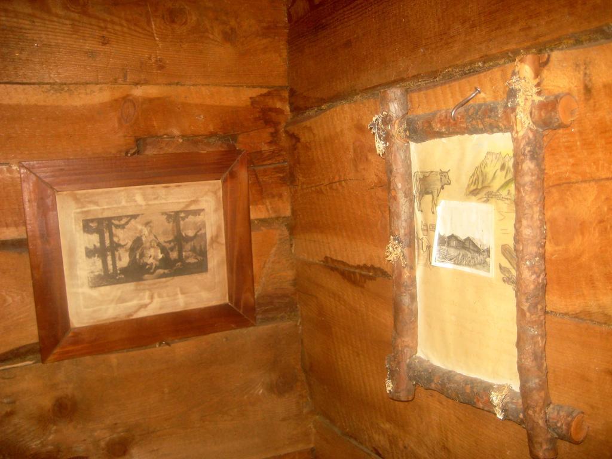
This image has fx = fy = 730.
> Between the wooden framed picture at (137, 249) and the paper pinned to wall at (465, 254), which is at greater depth?
(A) the paper pinned to wall
(B) the wooden framed picture
(B) the wooden framed picture
> Could you estimate how far the surface at (374, 342) is from the camera?
(A) 72.2 cm
(B) 37.5 cm
(C) 138.8 cm
(C) 138.8 cm
> What is the true 3D distance from the surface at (476, 201) to the paper pinned to wall at (465, 254)?
(A) 27.2 cm
(B) 4.7 cm
(C) 15.2 cm
(D) 8.5 cm
(D) 8.5 cm
